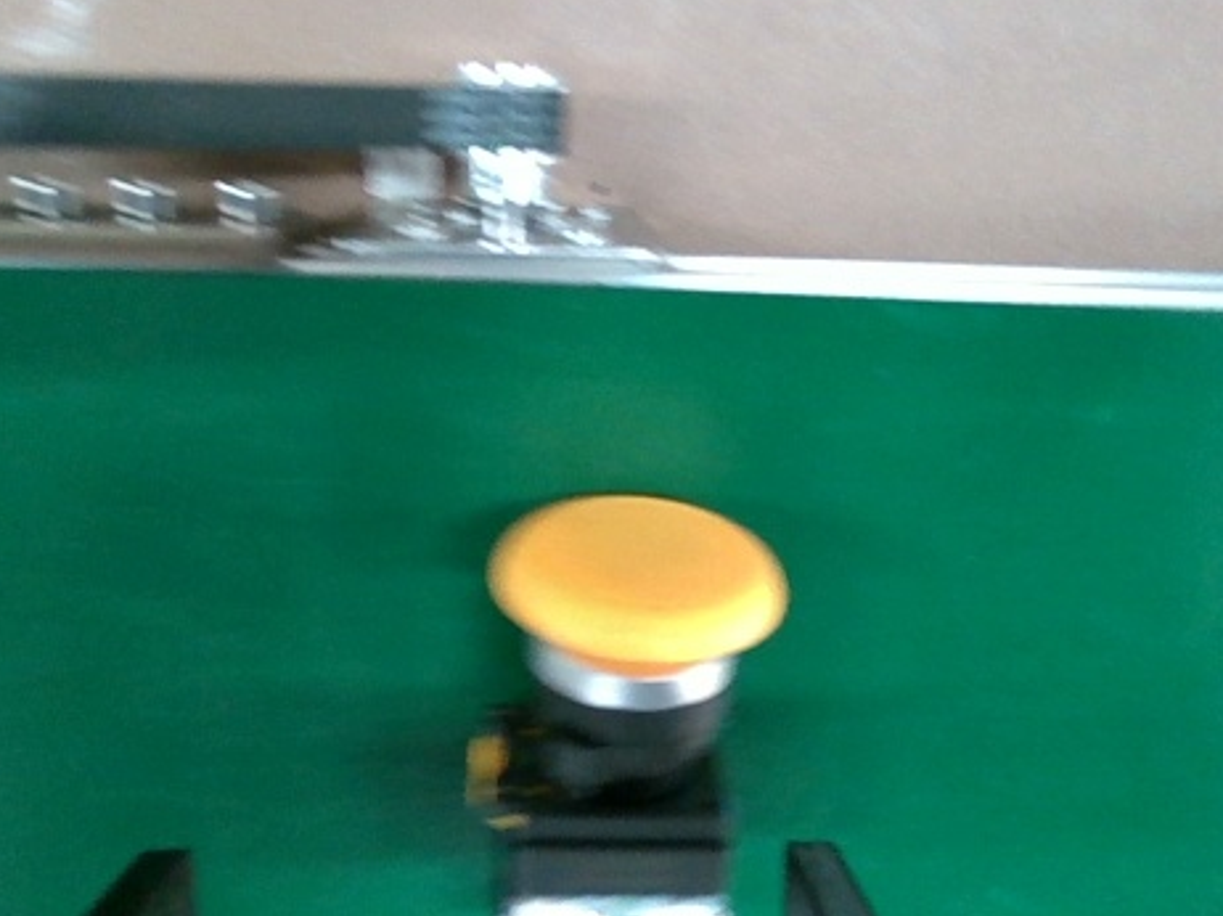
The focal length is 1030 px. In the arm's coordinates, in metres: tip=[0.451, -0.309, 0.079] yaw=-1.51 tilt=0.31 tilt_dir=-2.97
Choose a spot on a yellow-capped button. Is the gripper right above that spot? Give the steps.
Yellow-capped button: at (647, 589)
Going straight down, the gripper lands at: (494, 870)
Offset right in the picture ~ 0.024 m
Offset up in the picture ~ 0.049 m
Picture right, in the arm's axes = (cos(yaw), sin(yaw)) = (cos(-1.51), sin(-1.51)) = (0.061, -0.998)
Picture up, in the arm's axes = (-sin(yaw), cos(yaw)) = (0.998, 0.061)
Move = offset right * picture right + offset up * picture up = 0.024 * (0.061, -0.998) + 0.049 * (0.998, 0.061) = (0.050, -0.021) m
New position = tip + move = (0.451, -0.309) + (0.050, -0.021) = (0.501, -0.330) m
Length of the move = sqrt(0.050**2 + (-0.021)**2) = 0.054 m
Lined up (within 0.02 m)? 0.054 >= 0.02, so no
